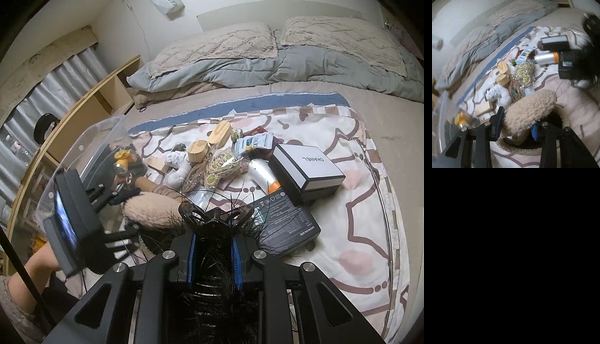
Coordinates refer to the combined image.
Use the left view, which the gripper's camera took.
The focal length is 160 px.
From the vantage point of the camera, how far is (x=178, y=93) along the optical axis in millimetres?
756

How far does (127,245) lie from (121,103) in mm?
1209

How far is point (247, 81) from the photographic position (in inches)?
23.17

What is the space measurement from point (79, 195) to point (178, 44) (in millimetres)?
954

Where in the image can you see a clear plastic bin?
(87, 148)

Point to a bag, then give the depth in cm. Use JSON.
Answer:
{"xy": [220, 164], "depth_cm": 34.8}

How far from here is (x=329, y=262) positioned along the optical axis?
18.9cm

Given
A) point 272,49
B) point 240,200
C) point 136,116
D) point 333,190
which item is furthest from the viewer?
point 136,116

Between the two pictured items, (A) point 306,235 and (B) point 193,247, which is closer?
(B) point 193,247

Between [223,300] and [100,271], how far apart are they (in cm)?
17.4

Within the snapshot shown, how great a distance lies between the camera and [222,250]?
4.08 inches

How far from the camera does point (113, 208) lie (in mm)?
396

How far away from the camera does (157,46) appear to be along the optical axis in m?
0.868

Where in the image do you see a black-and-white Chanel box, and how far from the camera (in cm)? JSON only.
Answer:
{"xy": [308, 169], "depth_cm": 20.9}

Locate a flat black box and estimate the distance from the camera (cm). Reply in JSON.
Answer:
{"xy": [286, 222], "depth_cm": 21.9}

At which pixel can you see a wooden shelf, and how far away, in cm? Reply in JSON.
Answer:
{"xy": [87, 106], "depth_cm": 83.7}

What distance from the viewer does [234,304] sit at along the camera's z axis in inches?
2.99

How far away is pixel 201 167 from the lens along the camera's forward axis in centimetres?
37.3

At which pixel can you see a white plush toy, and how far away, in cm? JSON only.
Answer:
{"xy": [179, 172], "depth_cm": 38.5}

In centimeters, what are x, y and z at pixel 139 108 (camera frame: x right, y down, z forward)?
(-45.6, -45.1, 86.8)

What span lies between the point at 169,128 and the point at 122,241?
1.419 ft

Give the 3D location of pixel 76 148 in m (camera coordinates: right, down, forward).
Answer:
(-0.491, -0.118, 0.423)

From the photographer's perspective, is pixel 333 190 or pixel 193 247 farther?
pixel 333 190
